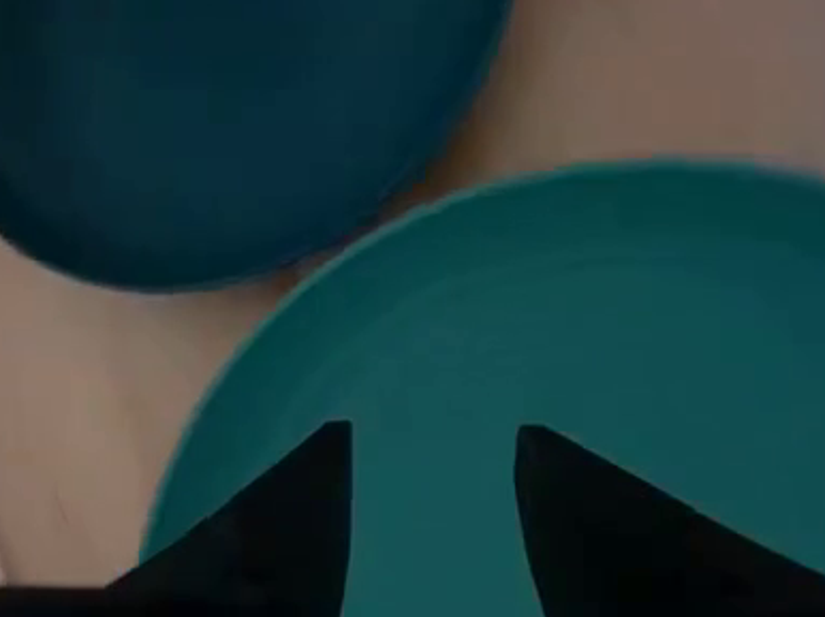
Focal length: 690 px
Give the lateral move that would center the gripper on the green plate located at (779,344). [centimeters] Close to 8.7 centimeters right.
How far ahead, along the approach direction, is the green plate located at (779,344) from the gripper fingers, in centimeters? I'd say 6.2 centimeters.
